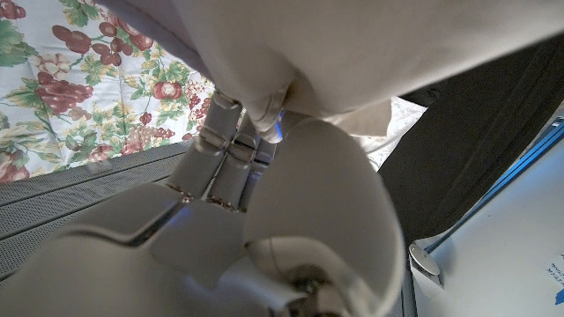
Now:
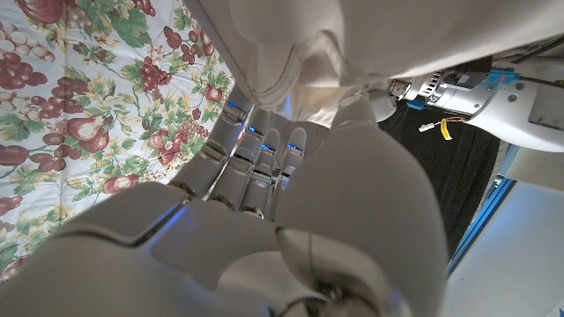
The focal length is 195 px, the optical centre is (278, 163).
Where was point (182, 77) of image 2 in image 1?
out of view
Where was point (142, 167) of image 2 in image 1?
[183, 76]
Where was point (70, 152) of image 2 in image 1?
[124, 47]
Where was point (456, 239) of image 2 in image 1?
[489, 182]
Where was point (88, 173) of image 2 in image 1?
[140, 73]
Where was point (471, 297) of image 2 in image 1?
[491, 234]
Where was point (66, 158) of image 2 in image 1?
[121, 53]
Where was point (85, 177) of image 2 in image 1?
[138, 76]
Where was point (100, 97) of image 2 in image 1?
out of view
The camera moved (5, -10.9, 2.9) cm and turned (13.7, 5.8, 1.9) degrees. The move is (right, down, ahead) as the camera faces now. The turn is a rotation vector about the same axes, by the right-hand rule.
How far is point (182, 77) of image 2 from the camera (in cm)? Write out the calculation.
Same point in image 1: out of view, so can't triangulate
Depth ~ 61.8 cm
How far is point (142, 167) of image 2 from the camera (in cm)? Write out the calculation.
Same point in image 1: (183, 76)
Lens distortion: small, but non-square pixels can throw off triangulation
Depth ~ 62.3 cm
